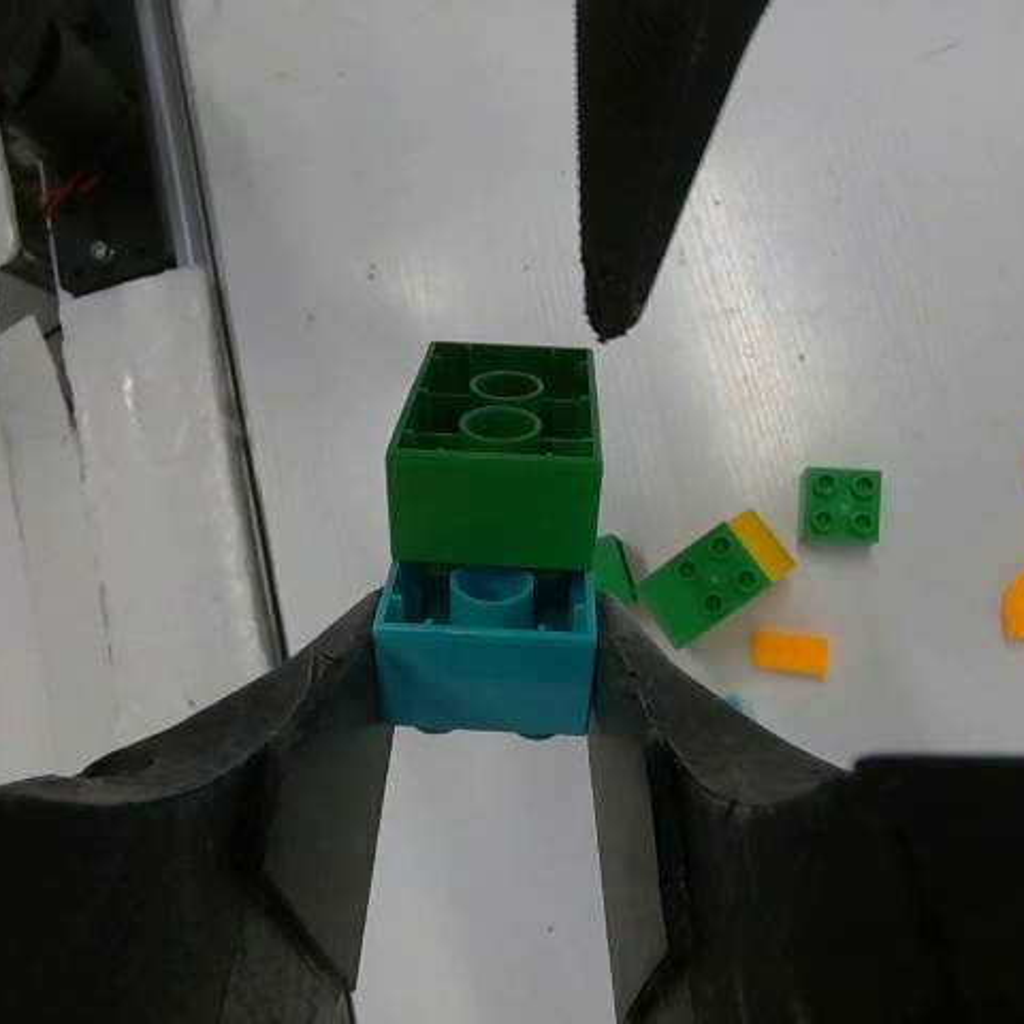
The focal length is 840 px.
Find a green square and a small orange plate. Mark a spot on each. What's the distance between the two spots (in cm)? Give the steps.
Green square: at (841, 504), depth ≈ 36.2 cm
Small orange plate: at (790, 653), depth ≈ 37.0 cm
Gap across the image ≈ 6.9 cm
Depth gap = 37.0 − 36.2 = 0.8 cm
Total distance = √(gap across the image² + depth gap²) = √(6.9² + 0.8²) = 6.9 cm
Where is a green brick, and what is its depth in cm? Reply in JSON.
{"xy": [496, 453], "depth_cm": 12.8}
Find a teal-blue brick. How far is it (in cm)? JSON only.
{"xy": [485, 651], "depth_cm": 11.8}
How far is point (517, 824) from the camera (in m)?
0.395
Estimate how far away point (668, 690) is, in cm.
9.7
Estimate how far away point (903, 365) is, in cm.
38.1
